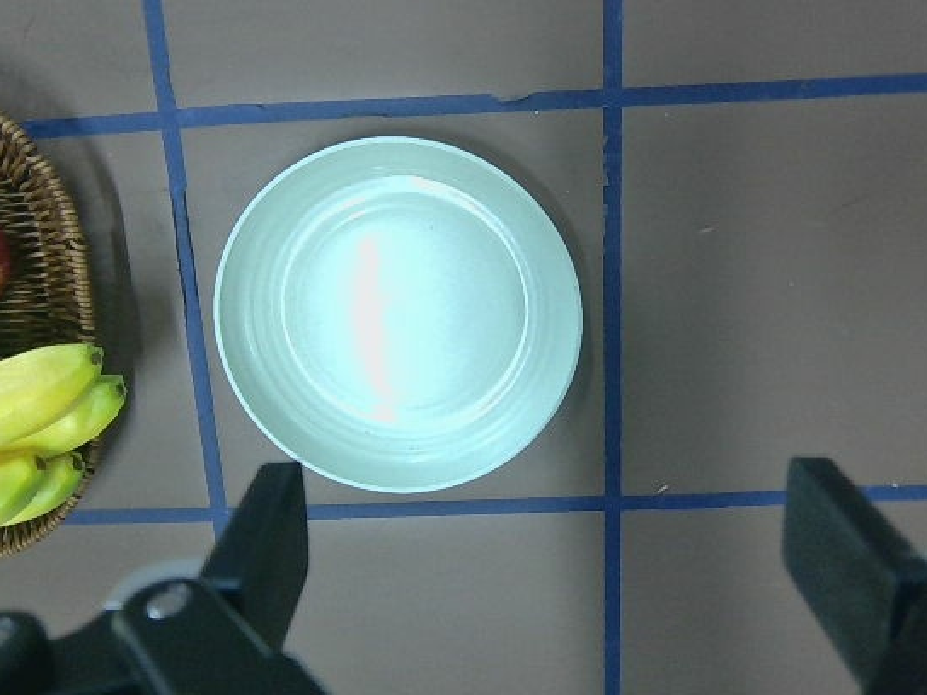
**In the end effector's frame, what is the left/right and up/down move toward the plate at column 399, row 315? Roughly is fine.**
Left by 7 cm, down by 4 cm.

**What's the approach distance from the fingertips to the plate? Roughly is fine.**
About 28 cm.

